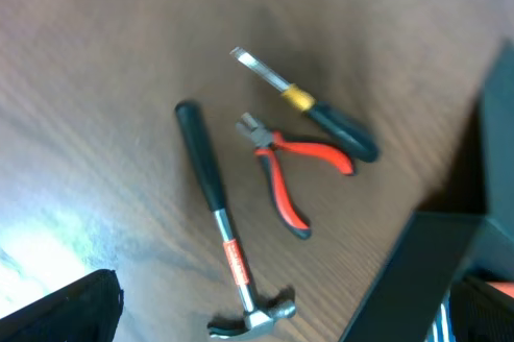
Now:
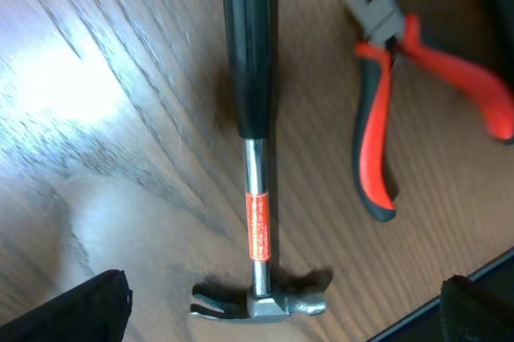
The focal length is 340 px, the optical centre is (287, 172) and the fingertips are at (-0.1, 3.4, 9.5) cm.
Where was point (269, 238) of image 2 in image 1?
[245, 268]
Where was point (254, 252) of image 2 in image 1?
[238, 279]
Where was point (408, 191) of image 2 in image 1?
[315, 220]
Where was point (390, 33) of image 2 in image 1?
[268, 141]
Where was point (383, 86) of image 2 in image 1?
[274, 164]
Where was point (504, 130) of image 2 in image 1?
[347, 169]
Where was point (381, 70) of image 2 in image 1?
[269, 158]
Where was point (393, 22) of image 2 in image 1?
[268, 136]
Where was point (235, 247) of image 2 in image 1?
[227, 287]
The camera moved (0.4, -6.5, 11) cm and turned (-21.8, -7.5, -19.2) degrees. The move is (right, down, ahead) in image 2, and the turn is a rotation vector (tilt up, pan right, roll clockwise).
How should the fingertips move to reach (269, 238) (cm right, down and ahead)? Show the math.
Same point in image 1: (245, 268)
Lens distortion: small
Corrected for the turn = (245, 268) rotated by (21.8, 7.5, 19.2) degrees = (283, 127)
Disparity in y = 127 − 238 = -111 px
Pixels from centre = 127 − 172 = -45 px
Depth = (focal length × move down − pixels from centre × move ahead) / disparity = (340 × (-6.5) − (-45) × 11) / (-111) = (-2210 − (-495)) / (-111) = -1715 / (-111) = 15.5 cm
Right of the camera = (x − centre x) × depth / focal length = (269 − 287) × 15.5 / 340 = -0.8 cm
Down from the camera = (y − centre y) × depth / focal length = (238 − 172) × 15.5 / 340 = 3.0 cm
Offset = (right, down, depth) − fingertips = (-0.8, 3.0, 15.5) − (-0.1, 3.4, 9.5) = (-0.7, -0.4, 6.0) cm
Between the fingers? no
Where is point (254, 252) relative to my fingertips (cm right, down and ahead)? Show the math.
Same point in image 1: (238, 279)
Lens distortion: small
Corrected for the turn = (238, 279) rotated by (21.8, 7.5, 19.2) degrees = (274, 134)
Disparity in y = 134 − 252 = -118 px
Pixels from centre = 134 − 172 = -38 px
Depth = (focal length × move down − pixels from centre × move ahead) / disparity = (340 × (-6.5) − (-38) × 11) / (-118) = (-2210 − (-418)) / (-118) = -1792 / (-118) = 15.2 cm
Right of the camera = (x − centre x) × depth / focal length = (254 − 287) × 15.2 / 340 = -1.5 cm
Down from the camera = (y − centre y) × depth / focal length = (252 − 172) × 15.2 / 340 = 3.6 cm
Offset = (right, down, depth) − fingertips = (-1.5, 3.6, 15.2) − (-0.1, 3.4, 9.5) = (-1.4, 0.2, 5.7) cm
Between the fingers? no
